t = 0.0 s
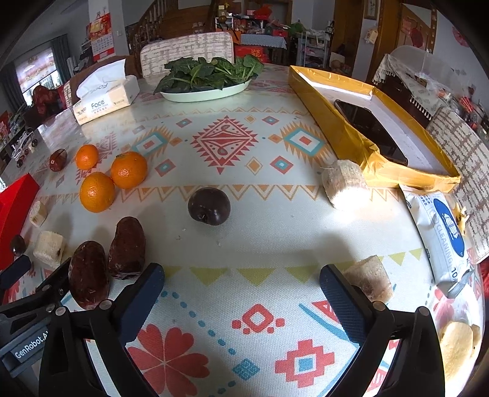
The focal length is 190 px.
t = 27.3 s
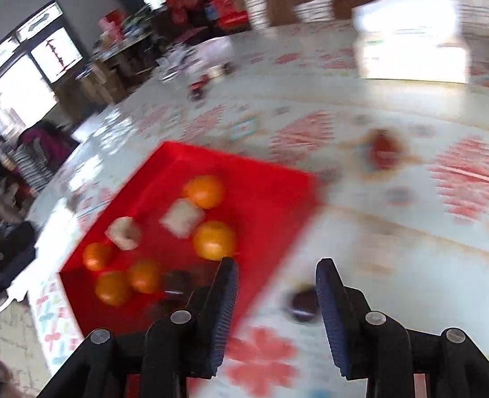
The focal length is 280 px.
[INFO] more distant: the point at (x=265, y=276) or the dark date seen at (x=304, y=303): point at (x=265, y=276)
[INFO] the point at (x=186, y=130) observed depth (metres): 0.428
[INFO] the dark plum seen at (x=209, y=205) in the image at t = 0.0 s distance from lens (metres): 0.120
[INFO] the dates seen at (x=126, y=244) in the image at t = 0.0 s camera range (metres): 0.100
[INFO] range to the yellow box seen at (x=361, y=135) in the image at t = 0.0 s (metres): 0.136
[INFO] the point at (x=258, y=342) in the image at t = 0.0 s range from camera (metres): 0.091
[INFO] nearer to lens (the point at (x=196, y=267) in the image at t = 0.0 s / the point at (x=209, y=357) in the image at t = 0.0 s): point at (x=209, y=357) in the image at t = 0.0 s
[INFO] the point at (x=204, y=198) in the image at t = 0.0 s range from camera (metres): 0.122
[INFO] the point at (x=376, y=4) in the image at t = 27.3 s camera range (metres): 0.260
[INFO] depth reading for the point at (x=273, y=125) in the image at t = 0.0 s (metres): 0.217
